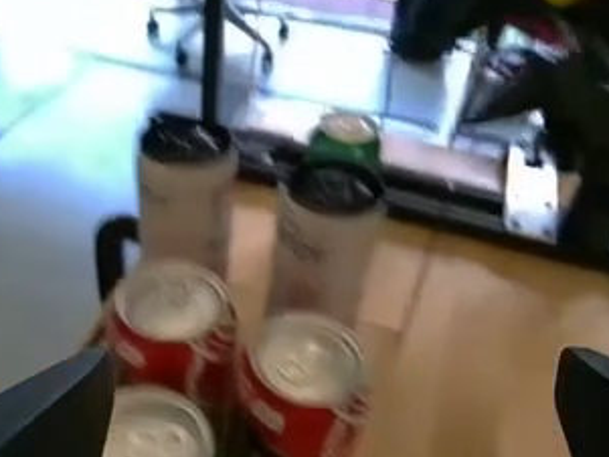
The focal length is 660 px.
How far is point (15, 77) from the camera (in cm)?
272.9
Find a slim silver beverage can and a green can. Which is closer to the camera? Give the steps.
Slim silver beverage can: pixel (187, 150), depth ≈ 36.9 cm
Green can: pixel (349, 134), depth ≈ 56.2 cm
Depths: 36.9 < 56.2
Closer: slim silver beverage can
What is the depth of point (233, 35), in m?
3.231
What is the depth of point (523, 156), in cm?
76.9
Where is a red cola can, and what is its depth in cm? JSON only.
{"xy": [168, 326], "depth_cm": 30.9}
